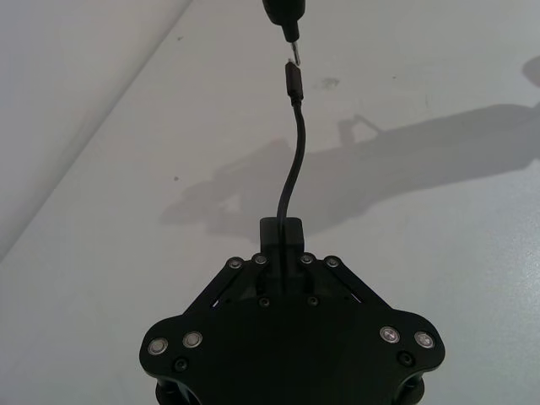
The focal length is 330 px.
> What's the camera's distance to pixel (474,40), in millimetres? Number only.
328
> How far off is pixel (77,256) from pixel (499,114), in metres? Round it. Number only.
0.43
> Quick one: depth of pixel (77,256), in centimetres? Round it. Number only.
35
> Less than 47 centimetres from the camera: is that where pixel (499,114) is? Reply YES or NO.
YES.
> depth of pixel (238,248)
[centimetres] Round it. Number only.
30
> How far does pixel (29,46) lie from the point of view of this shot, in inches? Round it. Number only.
17
